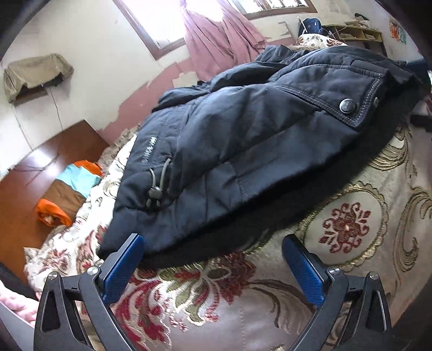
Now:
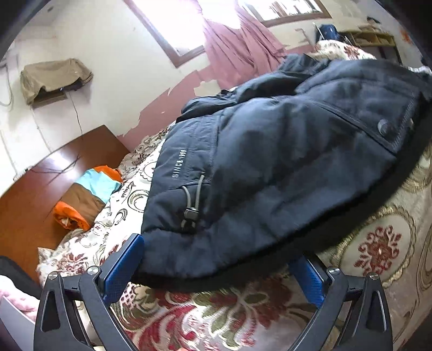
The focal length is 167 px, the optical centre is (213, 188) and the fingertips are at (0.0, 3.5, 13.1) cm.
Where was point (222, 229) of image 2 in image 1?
[181, 204]
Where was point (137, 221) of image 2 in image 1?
[110, 206]
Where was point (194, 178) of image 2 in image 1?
[161, 162]
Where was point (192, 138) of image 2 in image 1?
[164, 126]
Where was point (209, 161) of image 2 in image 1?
[176, 146]
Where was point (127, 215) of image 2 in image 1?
[102, 201]
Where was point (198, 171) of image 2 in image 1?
[165, 155]
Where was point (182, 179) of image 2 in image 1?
[151, 164]
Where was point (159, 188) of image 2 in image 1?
[129, 173]
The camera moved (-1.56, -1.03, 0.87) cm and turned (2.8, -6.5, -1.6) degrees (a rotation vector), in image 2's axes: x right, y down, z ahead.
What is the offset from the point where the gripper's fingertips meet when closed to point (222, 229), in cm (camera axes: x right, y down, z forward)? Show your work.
Same point in image 1: (181, 204)
Lens distortion: too large to triangulate
Depth by eye ≈ 11.0 cm
Right of the camera = (x - centre x) × depth / focal length = (222 - 213) × 11.0 / 167 = 0.6 cm
Down from the camera = (y - centre y) × depth / focal length = (229 - 188) × 11.0 / 167 = 2.7 cm
From the fingertips = (right, down, depth) - fingertips = (0.6, 2.7, 11.0) - (0.0, 3.5, 13.1) = (0.6, -0.8, -2.1) cm
If I closed now, would that point be between the fingertips? maybe
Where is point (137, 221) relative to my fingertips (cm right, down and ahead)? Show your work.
Same point in image 1: (110, 206)
Lens distortion: too large to triangulate
Depth by eye ≈ 17.7 cm
Right of the camera ≈ -8.8 cm
Down from the camera ≈ 3.9 cm
From the fingertips = (right, down, depth) - fingertips = (-8.8, 3.9, 17.7) - (0.0, 3.5, 13.1) = (-8.8, 0.4, 4.6) cm
If I closed now, would that point be between the fingertips? no
